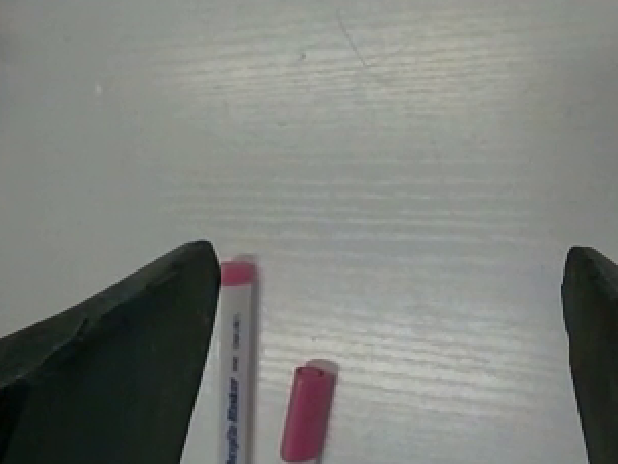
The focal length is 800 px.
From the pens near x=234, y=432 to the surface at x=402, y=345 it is 0.074 m.
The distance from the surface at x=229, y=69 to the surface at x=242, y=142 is 0.027 m.
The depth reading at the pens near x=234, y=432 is 0.298 m.
